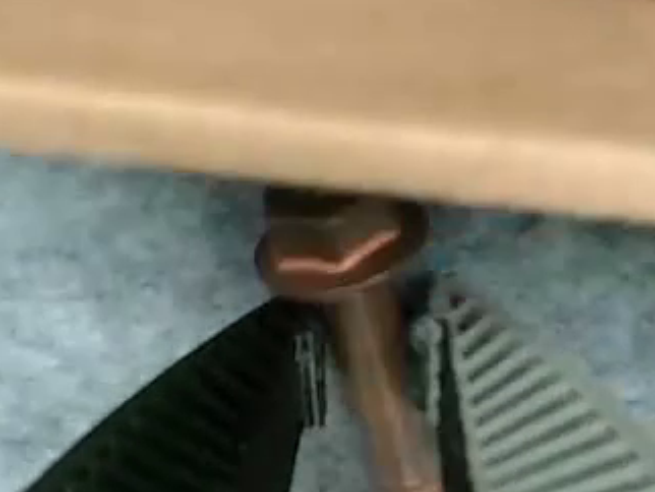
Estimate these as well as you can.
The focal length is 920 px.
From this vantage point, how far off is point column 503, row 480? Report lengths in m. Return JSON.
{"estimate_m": 0.089}

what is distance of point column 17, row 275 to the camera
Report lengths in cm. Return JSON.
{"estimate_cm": 12.2}

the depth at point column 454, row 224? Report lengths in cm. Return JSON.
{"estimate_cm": 11.4}

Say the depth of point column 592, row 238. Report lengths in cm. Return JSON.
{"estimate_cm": 11.3}

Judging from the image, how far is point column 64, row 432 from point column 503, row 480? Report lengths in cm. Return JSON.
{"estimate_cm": 7.0}

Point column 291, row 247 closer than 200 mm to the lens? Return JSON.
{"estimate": true}

